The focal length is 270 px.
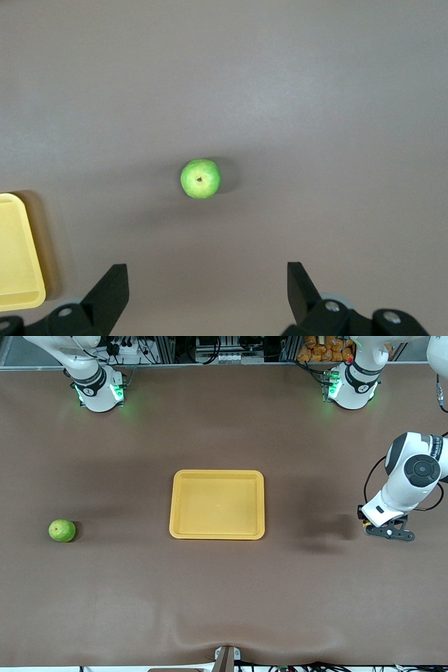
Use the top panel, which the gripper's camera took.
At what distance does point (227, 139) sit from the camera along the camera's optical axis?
0.554 metres

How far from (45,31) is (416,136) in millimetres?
770

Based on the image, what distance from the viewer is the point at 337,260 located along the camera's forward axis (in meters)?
0.585

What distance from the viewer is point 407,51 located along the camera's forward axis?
0.513 m

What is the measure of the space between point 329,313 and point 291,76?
19.58 inches

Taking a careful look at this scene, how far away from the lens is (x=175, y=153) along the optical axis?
1.847 feet

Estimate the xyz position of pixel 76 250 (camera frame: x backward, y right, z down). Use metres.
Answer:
(-0.605, -0.338, 0.183)

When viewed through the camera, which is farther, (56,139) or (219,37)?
(56,139)

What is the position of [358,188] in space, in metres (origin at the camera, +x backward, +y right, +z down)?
(-0.559, 0.274, 0.041)

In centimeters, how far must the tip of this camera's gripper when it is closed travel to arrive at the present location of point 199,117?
42.1

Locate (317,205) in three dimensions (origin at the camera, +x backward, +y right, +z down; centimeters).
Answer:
(-56.8, 19.2, 7.6)

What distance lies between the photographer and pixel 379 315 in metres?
0.098

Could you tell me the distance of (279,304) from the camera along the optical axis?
0.607 m

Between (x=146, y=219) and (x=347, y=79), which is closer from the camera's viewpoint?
(x=347, y=79)

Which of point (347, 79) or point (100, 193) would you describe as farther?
point (100, 193)

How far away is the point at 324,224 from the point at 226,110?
317mm

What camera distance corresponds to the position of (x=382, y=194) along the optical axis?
55.8 cm

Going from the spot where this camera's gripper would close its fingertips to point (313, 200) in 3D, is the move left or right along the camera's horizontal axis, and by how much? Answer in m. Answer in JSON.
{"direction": "right", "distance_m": 0.194}

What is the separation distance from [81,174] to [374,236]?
643mm

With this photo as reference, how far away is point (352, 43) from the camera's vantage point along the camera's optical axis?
20.27 inches

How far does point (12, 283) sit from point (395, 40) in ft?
3.173

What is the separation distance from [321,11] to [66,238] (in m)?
0.710

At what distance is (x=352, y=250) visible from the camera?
580 millimetres

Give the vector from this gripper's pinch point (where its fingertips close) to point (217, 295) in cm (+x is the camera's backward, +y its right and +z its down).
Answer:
(-44.5, -0.7, 22.5)

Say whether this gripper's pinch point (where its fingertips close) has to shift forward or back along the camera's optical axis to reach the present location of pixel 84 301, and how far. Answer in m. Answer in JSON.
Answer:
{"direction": "back", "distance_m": 0.048}
